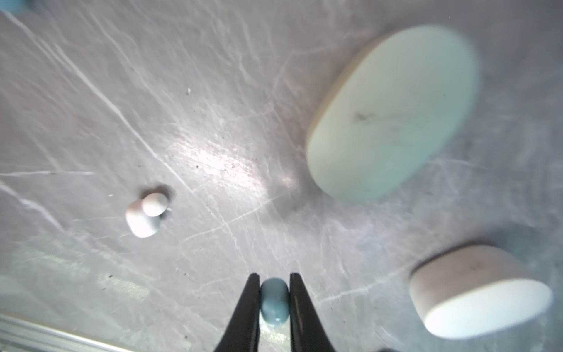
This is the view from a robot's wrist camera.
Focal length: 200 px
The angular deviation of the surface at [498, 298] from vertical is 87 degrees.
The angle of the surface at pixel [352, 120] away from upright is 84 degrees.
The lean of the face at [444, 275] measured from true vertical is 3 degrees.
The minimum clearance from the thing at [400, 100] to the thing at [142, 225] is 9.5 cm.
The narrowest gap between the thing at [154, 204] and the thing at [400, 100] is 8.6 cm.
